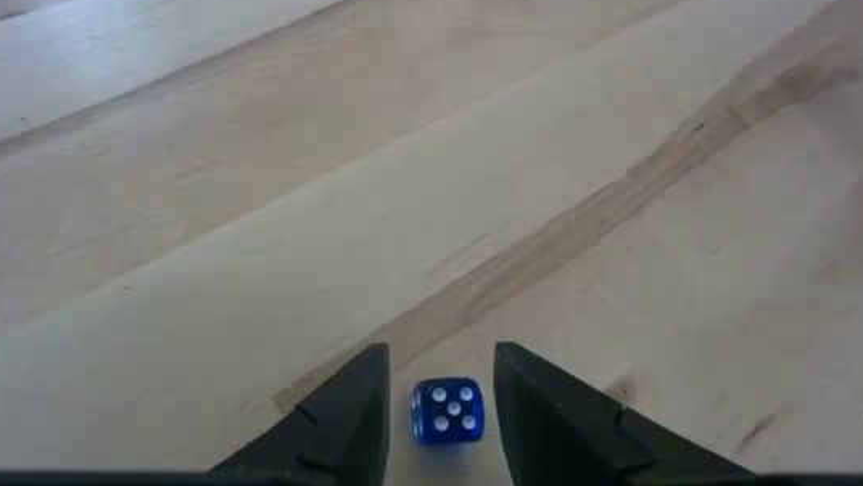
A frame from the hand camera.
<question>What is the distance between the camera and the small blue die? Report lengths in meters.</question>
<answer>0.117 meters</answer>
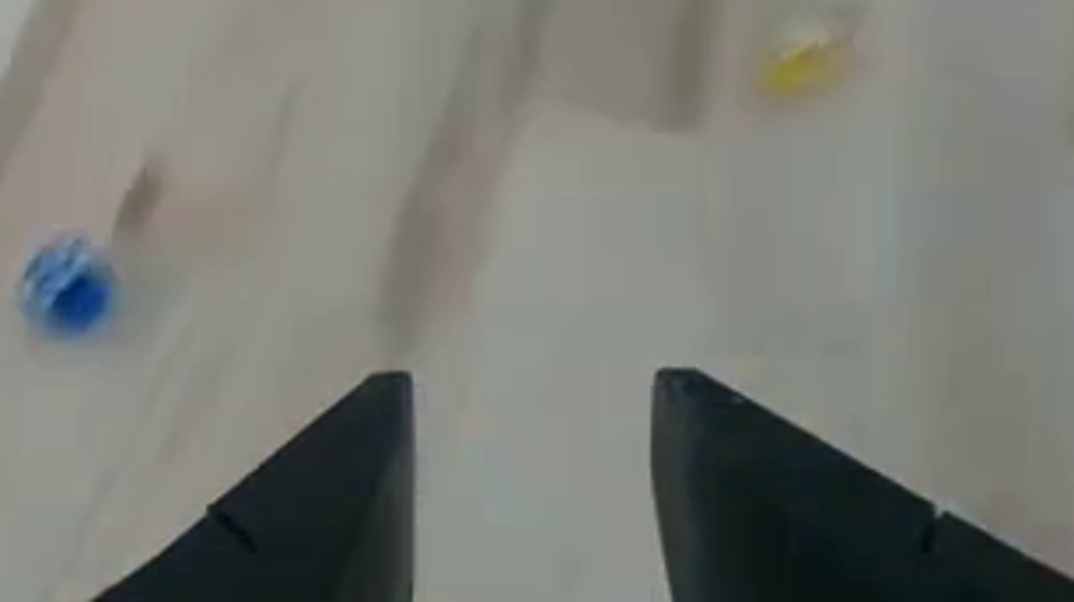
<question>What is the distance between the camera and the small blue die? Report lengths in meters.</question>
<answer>0.253 meters</answer>
